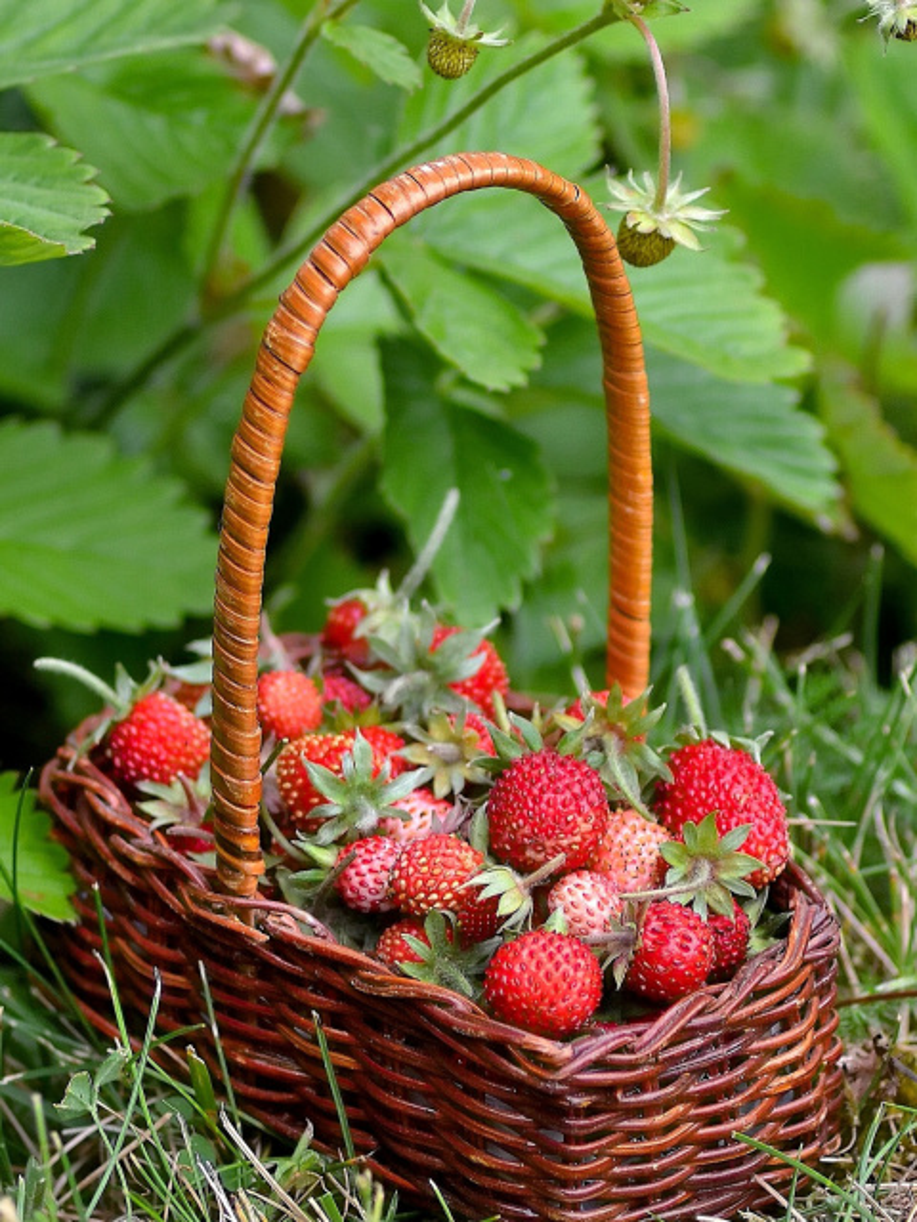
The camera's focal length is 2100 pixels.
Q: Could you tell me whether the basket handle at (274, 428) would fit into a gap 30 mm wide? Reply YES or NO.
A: NO
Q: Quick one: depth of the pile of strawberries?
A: ~310 mm
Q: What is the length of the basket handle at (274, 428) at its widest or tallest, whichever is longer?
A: ~109 mm
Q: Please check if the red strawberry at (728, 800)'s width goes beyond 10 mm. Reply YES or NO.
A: YES
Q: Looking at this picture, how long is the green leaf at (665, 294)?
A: ~76 mm
